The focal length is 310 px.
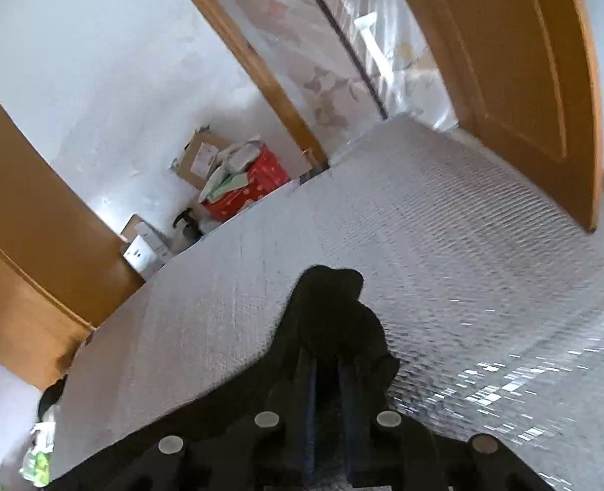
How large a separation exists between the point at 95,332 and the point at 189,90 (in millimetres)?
981

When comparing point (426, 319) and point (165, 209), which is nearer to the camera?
point (426, 319)

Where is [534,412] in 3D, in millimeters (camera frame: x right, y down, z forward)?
(124, 88, 113)

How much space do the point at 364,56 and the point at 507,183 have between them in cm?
151.2

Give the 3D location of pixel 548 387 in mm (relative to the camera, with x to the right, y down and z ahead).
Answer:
(135, 76, 116)

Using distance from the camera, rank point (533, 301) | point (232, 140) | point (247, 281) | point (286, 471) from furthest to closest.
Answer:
1. point (232, 140)
2. point (247, 281)
3. point (533, 301)
4. point (286, 471)

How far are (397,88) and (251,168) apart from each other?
102.8 cm

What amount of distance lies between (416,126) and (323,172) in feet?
0.48

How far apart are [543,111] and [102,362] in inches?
54.48

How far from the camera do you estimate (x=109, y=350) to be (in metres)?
0.47

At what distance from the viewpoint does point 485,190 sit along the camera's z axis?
0.24m

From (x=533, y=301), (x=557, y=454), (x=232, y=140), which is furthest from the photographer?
(x=232, y=140)

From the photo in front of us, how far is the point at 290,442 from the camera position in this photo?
0.07m

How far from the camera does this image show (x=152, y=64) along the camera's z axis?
1003 mm

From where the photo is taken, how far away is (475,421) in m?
0.13

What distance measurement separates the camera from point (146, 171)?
1263mm

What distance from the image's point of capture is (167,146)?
1222 mm

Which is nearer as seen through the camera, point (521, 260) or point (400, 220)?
point (521, 260)

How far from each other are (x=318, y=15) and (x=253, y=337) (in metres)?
1.57

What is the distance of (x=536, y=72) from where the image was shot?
655mm

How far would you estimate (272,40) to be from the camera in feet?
4.20

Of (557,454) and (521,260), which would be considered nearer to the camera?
(557,454)

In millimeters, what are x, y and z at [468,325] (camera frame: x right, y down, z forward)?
(107, 50, 173)
